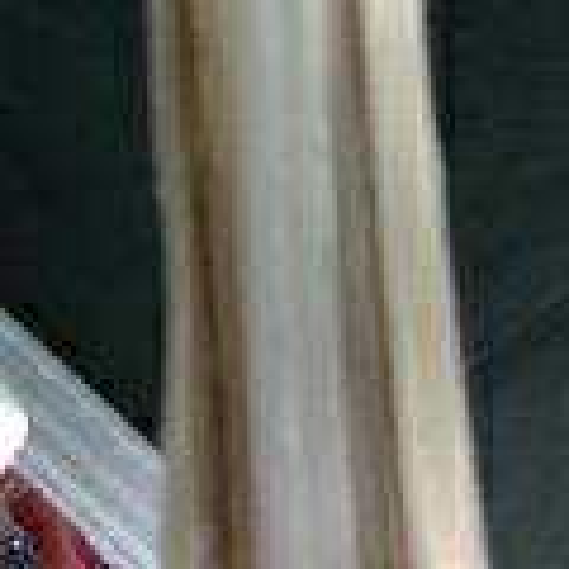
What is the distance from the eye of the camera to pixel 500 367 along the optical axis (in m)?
0.478

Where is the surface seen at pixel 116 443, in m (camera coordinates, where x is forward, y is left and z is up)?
(0.398, 0.106, -0.075)

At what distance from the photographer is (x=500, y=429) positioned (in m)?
0.495

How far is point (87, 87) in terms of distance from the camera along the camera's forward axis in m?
0.518

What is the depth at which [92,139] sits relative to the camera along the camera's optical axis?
0.536 metres

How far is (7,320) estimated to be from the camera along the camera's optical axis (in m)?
0.413

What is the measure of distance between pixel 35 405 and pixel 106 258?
209 mm

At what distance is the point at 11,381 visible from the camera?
15.50 inches

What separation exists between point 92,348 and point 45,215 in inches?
4.63

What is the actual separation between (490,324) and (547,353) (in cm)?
3.9

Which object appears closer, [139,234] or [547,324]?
[547,324]

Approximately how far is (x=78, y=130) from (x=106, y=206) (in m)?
0.059

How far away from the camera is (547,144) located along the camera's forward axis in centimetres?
41.6

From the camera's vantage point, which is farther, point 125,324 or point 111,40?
point 125,324

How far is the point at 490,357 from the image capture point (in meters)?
0.478

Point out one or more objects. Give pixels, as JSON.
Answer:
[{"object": "pale wooden board", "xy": [310, 286]}]

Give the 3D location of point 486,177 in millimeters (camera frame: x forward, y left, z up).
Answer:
(437, -108, 78)

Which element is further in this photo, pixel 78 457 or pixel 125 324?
pixel 125 324
